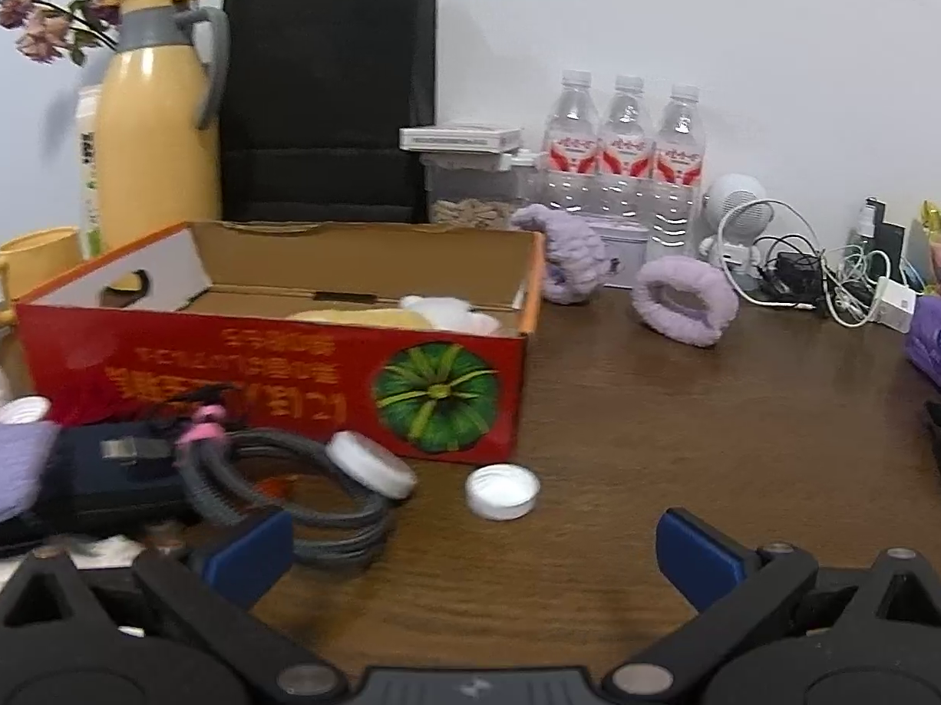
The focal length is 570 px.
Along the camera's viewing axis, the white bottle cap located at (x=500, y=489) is 250mm out.
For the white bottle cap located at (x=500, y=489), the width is 32mm.
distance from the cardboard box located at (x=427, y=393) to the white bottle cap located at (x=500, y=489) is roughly 55mm
